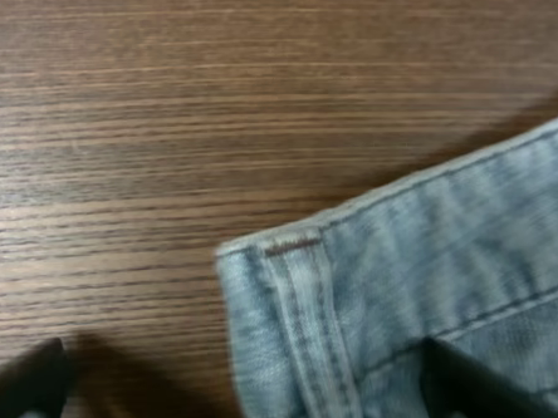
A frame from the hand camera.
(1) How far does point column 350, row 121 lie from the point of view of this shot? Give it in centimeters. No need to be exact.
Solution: 11 cm
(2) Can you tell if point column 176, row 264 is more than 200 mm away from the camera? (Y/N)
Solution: N
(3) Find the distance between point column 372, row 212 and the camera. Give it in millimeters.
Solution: 100 mm
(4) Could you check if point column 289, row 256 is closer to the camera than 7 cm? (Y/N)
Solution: N
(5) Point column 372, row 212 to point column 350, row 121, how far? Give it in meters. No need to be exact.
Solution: 0.03 m
